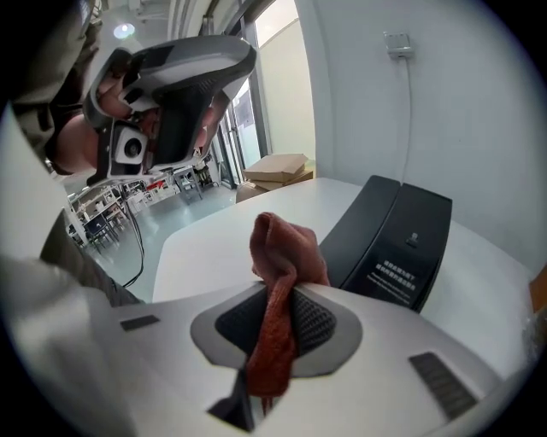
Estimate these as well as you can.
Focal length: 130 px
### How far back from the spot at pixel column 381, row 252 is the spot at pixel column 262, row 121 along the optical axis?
approximately 104.2 centimetres

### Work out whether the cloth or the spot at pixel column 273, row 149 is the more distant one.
the spot at pixel column 273, row 149

